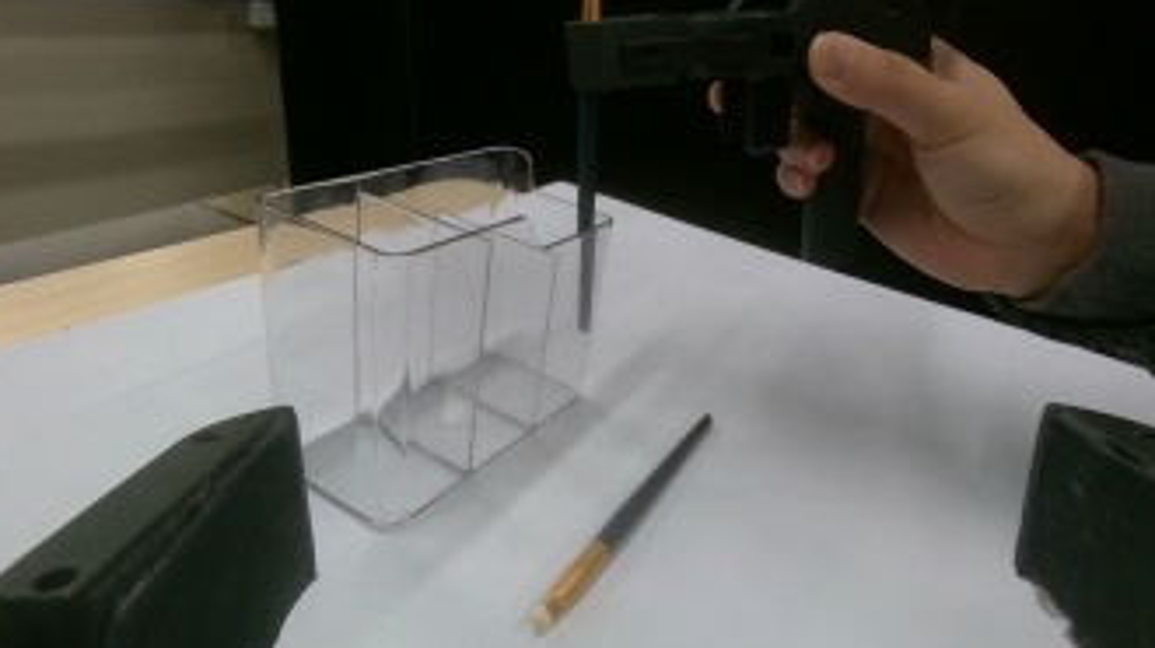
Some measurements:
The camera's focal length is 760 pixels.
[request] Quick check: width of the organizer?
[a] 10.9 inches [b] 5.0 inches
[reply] [b]
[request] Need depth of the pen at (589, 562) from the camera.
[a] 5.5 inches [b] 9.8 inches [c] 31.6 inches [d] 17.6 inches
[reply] [b]
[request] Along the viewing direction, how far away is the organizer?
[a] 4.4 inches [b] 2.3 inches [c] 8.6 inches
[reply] [c]
